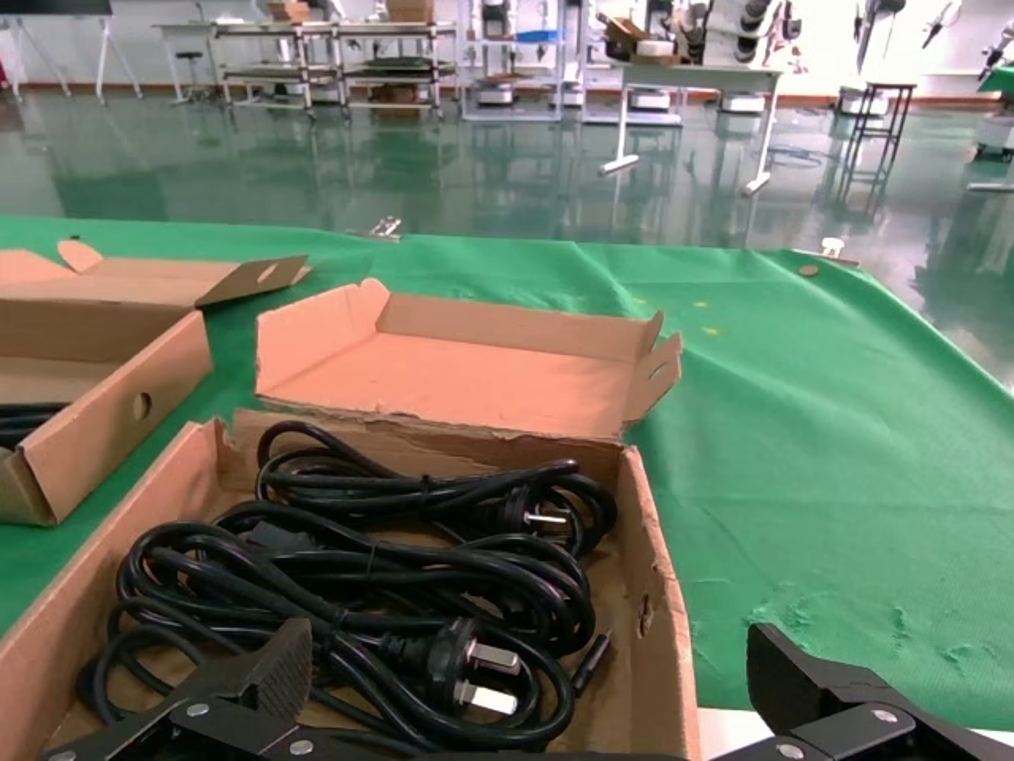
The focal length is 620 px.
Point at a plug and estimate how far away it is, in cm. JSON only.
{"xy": [441, 658], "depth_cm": 22.9}
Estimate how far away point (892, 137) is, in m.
3.946
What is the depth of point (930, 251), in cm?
247.3
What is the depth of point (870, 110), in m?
3.993
